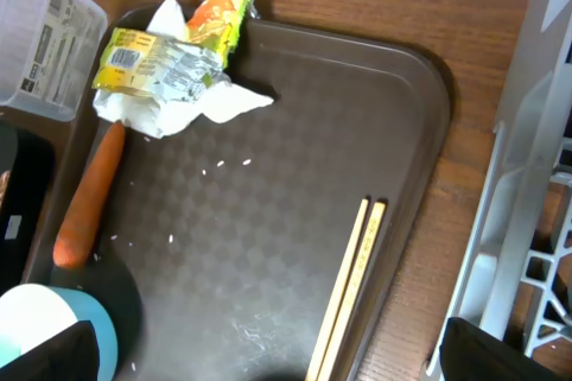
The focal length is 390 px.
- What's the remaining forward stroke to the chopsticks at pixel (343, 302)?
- 14.3 cm ahead.
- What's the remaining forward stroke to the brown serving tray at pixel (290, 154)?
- 20.7 cm ahead.
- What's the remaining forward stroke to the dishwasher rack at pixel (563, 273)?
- 11.2 cm ahead.
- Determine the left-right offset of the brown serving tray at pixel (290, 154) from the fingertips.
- Probably 1.1 cm right.
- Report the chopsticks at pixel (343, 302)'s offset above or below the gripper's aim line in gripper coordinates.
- It's 9.5 cm down in the gripper's frame.
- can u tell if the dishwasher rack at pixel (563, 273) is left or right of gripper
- My answer: right.
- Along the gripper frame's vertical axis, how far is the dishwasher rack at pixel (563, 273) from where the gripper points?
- You'd move 5.1 cm down.
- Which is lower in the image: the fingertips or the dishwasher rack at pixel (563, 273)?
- The fingertips are lower in the image.
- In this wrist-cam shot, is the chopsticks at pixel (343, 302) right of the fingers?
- Yes
